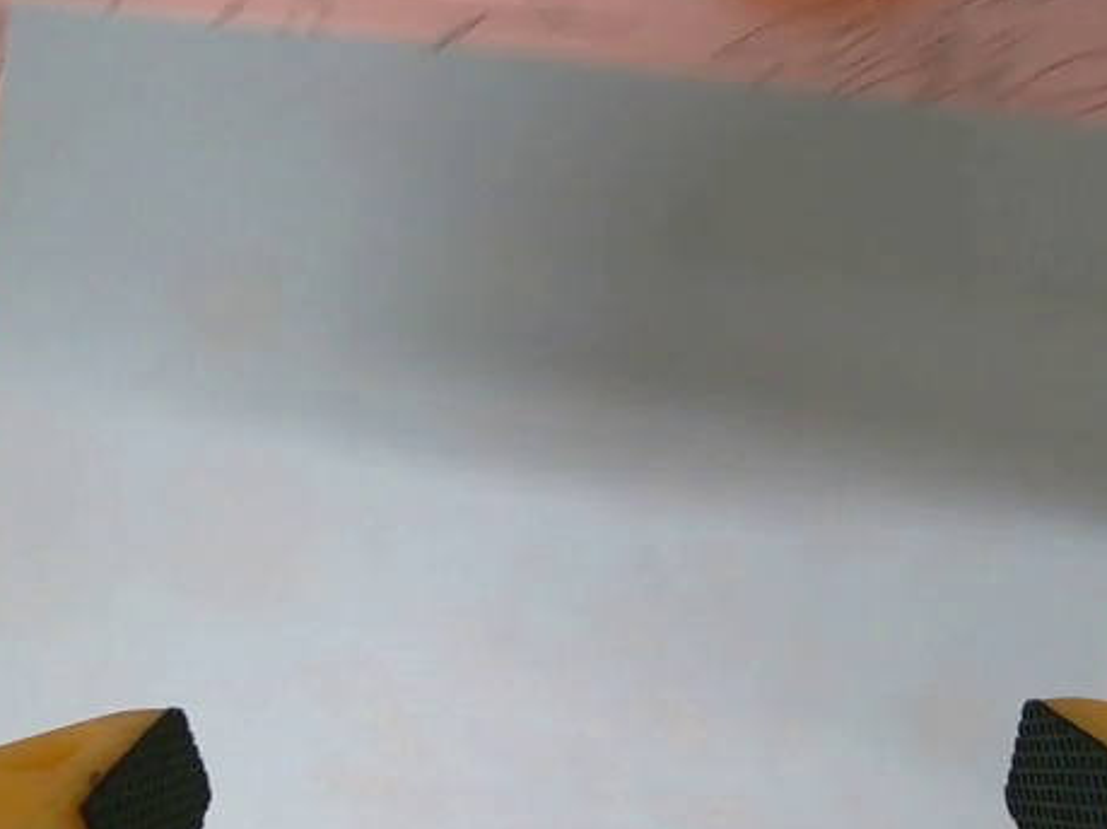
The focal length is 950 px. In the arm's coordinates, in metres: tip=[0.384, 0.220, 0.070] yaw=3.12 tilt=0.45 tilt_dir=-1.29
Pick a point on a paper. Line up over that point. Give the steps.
Paper: at (599, 475)
Spot straight below the gripper: (658, 610)
Offset right in the picture ~ -0.008 m
Offset up in the picture ~ 0.022 m
Picture right, in the arm's axes = (cos(yaw), sin(yaw)) = (cos(3.12), sin(3.12)) = (-1.000, 0.022)
Picture up, in the arm's axes = (-sin(yaw), cos(yaw)) = (-0.022, -1.000)
Move = offset right * picture right + offset up * picture up = -0.008 * (-1.000, 0.022) + 0.022 * (-0.022, -1.000) = (0.008, -0.022) m
Target = tip + move = (0.384, 0.220) + (0.008, -0.022) = (0.392, 0.198) m
Distance to move = sqrt(0.008**2 + (-0.022)**2) = 0.023 m
Lined up before moving (within 0.02 m)? 0.023 >= 0.02, so no
